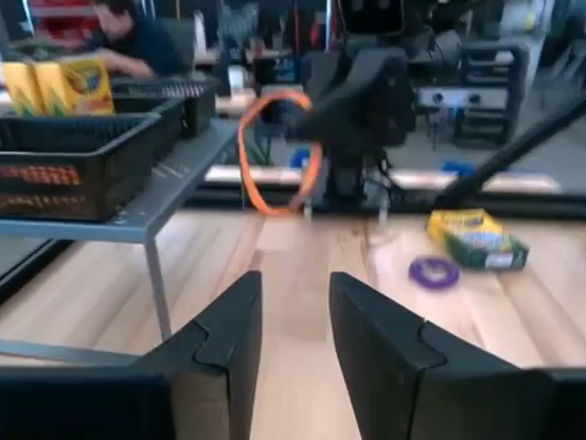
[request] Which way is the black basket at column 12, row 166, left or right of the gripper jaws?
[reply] left
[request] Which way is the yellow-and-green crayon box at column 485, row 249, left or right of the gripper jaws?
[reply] right
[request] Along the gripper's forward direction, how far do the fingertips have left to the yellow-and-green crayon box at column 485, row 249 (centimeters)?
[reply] 30.6
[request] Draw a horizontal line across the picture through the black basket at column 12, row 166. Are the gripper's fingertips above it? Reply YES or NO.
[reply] NO
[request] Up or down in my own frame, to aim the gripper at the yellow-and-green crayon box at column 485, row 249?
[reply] down
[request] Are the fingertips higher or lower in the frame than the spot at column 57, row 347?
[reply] higher
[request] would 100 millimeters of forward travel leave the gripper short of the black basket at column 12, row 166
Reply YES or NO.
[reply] YES
